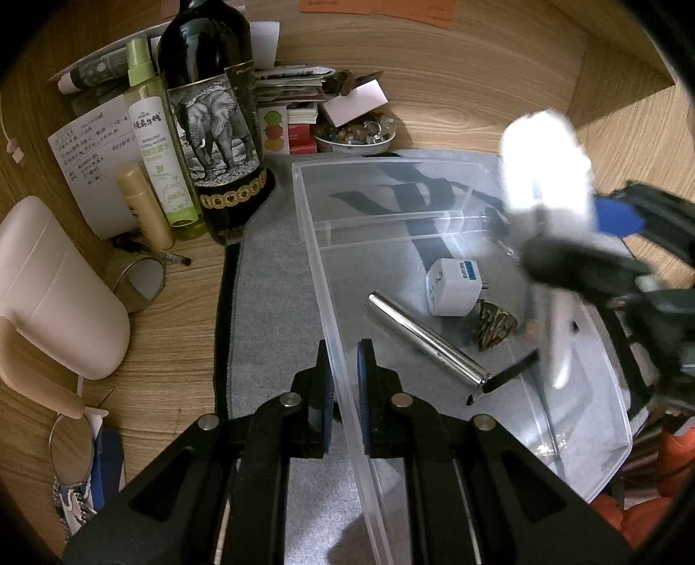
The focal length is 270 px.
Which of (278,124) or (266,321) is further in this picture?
(278,124)

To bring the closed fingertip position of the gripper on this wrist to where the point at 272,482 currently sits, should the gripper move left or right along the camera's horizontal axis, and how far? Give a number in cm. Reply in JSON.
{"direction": "left", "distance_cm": 1.7}

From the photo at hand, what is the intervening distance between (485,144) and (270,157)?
15.07 inches

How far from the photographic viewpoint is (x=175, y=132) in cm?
14.2

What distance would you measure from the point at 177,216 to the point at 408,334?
23.4cm

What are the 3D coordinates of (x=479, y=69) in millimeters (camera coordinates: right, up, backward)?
(202, 326, -276)

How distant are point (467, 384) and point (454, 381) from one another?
0.010m

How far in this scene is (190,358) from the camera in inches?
6.81

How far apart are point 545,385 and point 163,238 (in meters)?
0.374

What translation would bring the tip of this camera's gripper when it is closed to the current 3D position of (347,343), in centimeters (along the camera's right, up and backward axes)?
(-0.1, -0.8, -4.7)

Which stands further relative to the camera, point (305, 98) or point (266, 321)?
point (305, 98)

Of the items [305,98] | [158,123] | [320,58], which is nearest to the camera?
[158,123]

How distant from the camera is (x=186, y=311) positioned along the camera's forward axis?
0.196m

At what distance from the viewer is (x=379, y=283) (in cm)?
20.8

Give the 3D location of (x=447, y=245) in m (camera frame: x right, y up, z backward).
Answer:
(0.092, 0.033, -0.236)

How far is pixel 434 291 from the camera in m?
0.184

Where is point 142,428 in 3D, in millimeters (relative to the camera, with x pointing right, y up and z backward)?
(-157, -112, -133)

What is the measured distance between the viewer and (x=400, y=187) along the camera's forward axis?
200mm

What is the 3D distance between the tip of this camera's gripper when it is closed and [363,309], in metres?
0.065

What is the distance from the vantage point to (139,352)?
16.9 cm

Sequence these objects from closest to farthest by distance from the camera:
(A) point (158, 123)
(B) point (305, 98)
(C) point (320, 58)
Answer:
(A) point (158, 123)
(B) point (305, 98)
(C) point (320, 58)

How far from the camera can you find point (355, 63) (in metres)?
0.265

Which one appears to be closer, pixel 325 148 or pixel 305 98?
pixel 305 98

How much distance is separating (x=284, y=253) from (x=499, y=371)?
19.5 centimetres

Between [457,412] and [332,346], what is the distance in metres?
0.114

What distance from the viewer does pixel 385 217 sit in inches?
8.95

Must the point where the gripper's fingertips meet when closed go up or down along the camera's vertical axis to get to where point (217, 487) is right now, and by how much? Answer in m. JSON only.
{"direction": "down", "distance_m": 0.017}
